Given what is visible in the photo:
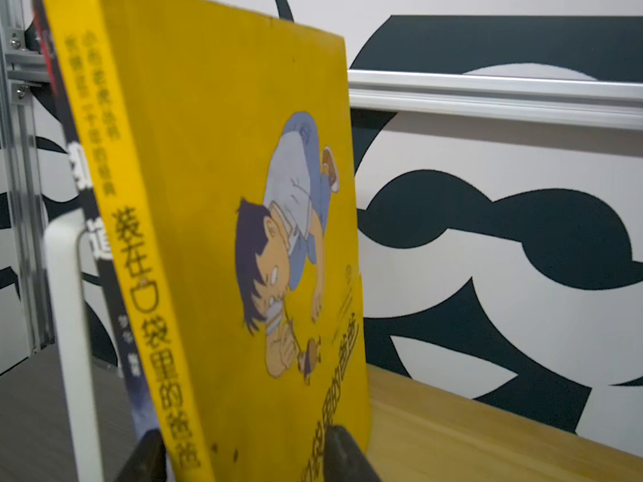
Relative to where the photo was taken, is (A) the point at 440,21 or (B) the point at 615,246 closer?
(A) the point at 440,21

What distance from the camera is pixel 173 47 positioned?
0.227 ft

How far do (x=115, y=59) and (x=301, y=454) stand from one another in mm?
118

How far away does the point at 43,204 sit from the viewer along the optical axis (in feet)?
1.701

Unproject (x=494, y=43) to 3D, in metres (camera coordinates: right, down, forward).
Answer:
(0.137, -0.151, 0.337)

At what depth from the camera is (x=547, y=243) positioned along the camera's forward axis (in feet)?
1.250

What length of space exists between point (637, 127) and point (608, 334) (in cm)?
17.3

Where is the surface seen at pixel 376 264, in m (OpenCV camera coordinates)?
(0.055, 0.023, 0.429)

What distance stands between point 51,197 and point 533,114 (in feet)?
1.961

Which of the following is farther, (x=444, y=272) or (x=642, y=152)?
(x=444, y=272)

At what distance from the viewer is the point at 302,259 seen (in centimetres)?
13.6

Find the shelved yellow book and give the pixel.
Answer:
[212, 148]

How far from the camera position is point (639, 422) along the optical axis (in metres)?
0.406

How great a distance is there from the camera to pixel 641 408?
403 mm

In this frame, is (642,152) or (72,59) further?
(642,152)

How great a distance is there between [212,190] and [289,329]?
0.180 ft

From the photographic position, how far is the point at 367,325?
45.1 centimetres

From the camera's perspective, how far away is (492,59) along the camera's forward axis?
34.0cm
